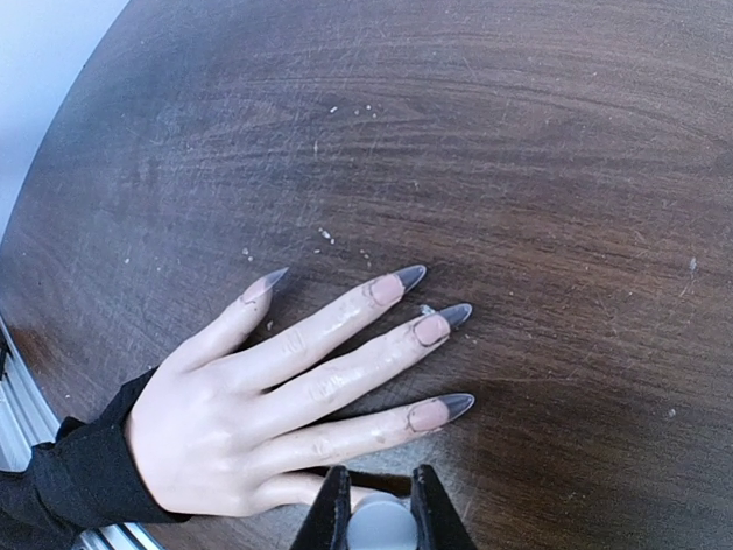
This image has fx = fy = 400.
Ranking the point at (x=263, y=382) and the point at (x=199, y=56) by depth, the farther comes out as the point at (x=199, y=56).
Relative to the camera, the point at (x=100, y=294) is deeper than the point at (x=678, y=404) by 15.7 cm.
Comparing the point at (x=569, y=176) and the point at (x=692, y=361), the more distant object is the point at (x=569, y=176).
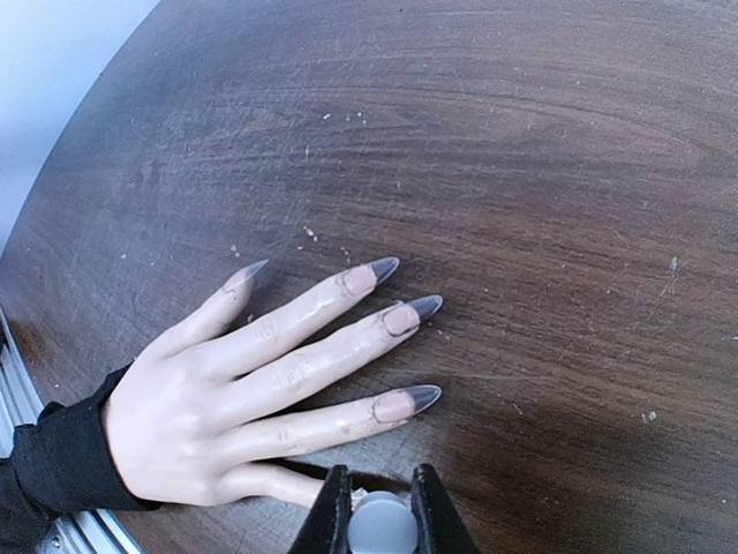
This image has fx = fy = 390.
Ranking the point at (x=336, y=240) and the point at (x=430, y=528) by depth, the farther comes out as the point at (x=336, y=240).
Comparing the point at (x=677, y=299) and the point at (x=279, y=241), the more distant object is the point at (x=279, y=241).
